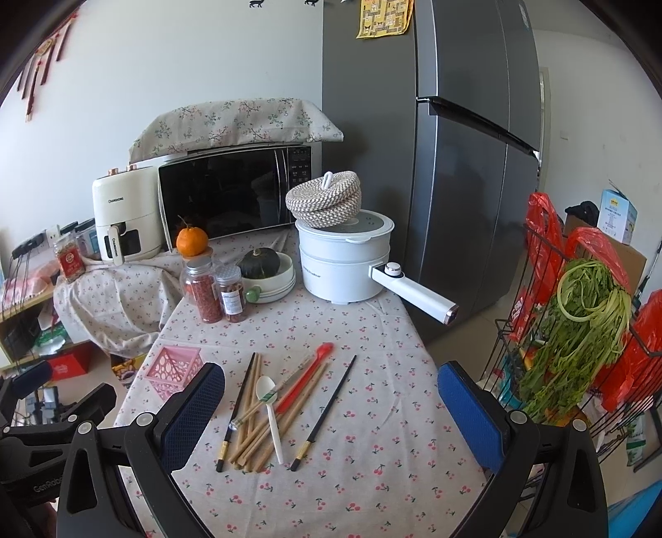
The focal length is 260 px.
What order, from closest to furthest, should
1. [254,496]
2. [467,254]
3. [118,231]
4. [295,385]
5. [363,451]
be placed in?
1. [254,496]
2. [363,451]
3. [295,385]
4. [118,231]
5. [467,254]

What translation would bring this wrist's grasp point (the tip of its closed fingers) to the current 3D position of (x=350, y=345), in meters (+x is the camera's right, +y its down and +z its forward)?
(0.034, 0.071, 0.371)

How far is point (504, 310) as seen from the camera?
3.643 feet

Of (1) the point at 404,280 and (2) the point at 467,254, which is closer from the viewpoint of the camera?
(1) the point at 404,280

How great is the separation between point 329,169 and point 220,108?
54.5cm

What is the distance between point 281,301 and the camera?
2.045ft

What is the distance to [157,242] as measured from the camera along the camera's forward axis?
0.664 metres

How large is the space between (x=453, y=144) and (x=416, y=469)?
69.1 centimetres

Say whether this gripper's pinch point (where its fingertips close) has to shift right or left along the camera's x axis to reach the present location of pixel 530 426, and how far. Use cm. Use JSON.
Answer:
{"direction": "right", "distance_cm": 6.5}

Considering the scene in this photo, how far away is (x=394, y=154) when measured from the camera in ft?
2.041

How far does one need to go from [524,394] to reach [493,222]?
2.464 ft

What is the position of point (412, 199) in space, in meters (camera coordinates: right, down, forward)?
(0.211, -0.242, 0.623)

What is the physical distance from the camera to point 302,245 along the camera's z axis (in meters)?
0.586

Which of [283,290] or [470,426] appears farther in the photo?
[283,290]

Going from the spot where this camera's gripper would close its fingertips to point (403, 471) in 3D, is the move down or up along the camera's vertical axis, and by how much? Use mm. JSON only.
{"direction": "down", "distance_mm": 205}

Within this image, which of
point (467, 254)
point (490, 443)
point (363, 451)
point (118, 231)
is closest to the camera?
point (490, 443)

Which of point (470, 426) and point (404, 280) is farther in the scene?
point (404, 280)

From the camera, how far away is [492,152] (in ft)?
1.985

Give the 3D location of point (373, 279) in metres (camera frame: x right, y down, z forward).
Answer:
(0.093, -0.027, 0.585)

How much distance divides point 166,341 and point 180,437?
523 millimetres

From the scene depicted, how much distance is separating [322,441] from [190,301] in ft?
1.657

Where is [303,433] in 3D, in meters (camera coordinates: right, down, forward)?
(-0.043, 0.209, 0.334)

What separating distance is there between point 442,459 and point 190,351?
0.404 m

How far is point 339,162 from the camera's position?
34.43 inches

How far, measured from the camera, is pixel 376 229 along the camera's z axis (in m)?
0.552

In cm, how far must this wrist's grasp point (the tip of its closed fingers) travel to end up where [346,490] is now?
25.2

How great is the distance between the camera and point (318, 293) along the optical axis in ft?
2.011
